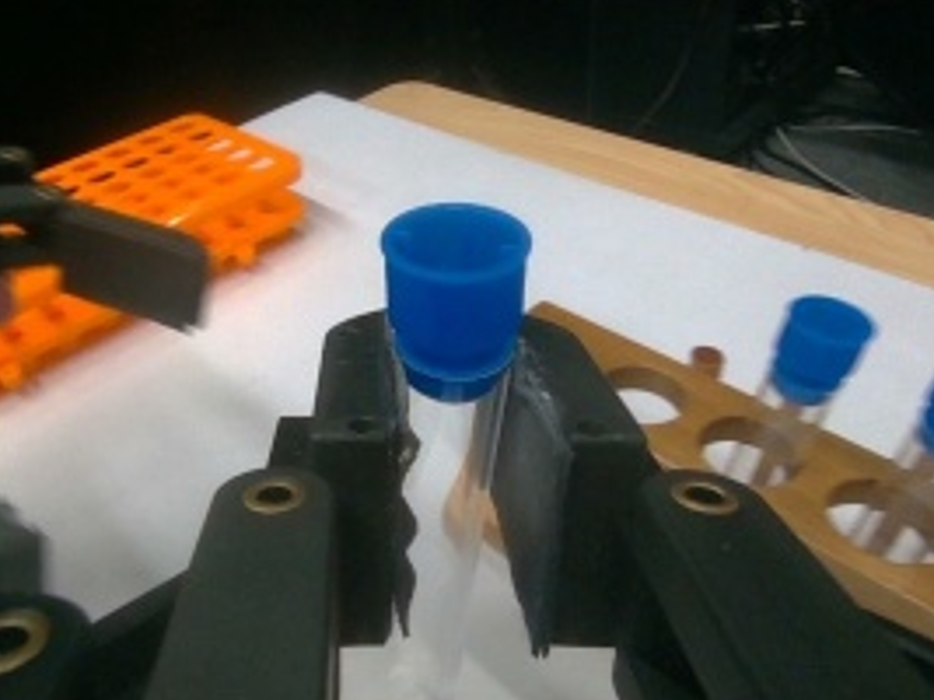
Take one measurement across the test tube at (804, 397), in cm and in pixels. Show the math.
Real span ≈ 1.4 cm
Endpoints: (766, 378), (828, 410)
Apparent span = √((828 − 766)² + (410 − 378)²) = 70 px
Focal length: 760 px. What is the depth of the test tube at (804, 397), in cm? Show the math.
Depth = focal length × real span / apparent span = 760 × 1.4 / 70 = 15.2 cm
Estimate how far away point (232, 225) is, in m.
0.43
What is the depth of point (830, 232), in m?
0.42
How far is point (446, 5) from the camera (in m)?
1.56
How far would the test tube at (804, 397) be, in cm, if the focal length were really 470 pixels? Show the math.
Depth = focal length × real span / apparent span = 470 × 1.4 / 70 = 9.4 cm
